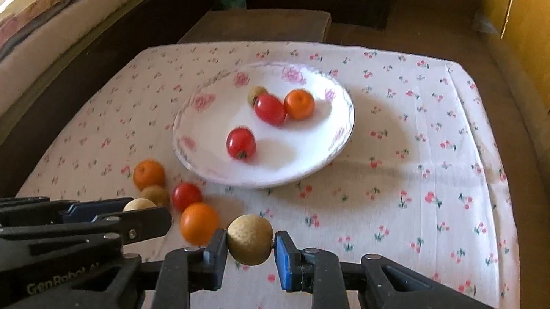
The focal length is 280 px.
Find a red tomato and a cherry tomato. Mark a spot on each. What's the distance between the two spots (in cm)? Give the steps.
Red tomato: at (186, 194), depth ~ 24.5 cm
Cherry tomato: at (241, 146), depth ~ 26.2 cm
Offset across the image ~ 6.5 cm
Depth offset = 26.2 - 24.5 = 1.7 cm
Total distance = sqrt(offset across the image**2 + depth offset**2) = sqrt(6.5**2 + 1.7**2) = 6.7 cm
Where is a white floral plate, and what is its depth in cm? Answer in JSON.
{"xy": [291, 151], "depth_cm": 27.5}
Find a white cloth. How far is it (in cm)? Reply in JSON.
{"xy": [416, 189], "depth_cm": 23.0}
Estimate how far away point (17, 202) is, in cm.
13.6
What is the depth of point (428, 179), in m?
0.23
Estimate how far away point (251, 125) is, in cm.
30.7
